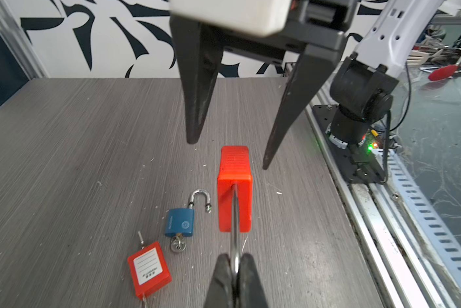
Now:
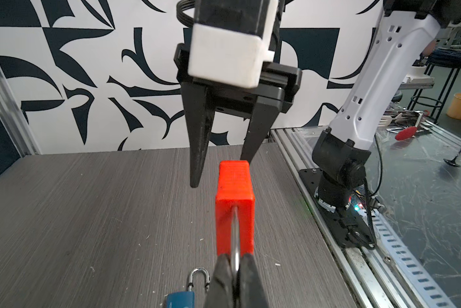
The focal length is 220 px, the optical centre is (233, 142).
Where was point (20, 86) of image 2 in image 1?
[16, 0]
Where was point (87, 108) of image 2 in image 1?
[89, 28]
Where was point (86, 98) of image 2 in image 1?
[86, 16]
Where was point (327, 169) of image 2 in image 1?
[348, 102]
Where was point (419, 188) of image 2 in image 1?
[445, 131]
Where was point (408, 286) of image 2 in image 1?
[412, 222]
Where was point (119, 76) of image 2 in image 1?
out of view
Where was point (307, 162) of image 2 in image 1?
[322, 98]
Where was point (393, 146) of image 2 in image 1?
[424, 87]
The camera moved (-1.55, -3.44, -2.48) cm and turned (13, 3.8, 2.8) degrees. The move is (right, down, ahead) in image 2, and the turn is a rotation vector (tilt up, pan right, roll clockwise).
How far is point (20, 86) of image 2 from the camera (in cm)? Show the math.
In image 1: (16, 0)
Lens distortion: small, but non-square pixels can throw off triangulation
Depth: about 57.4 cm
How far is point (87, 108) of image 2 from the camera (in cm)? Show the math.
In image 1: (89, 28)
Lens distortion: small, but non-square pixels can throw off triangulation
Depth: about 62.4 cm
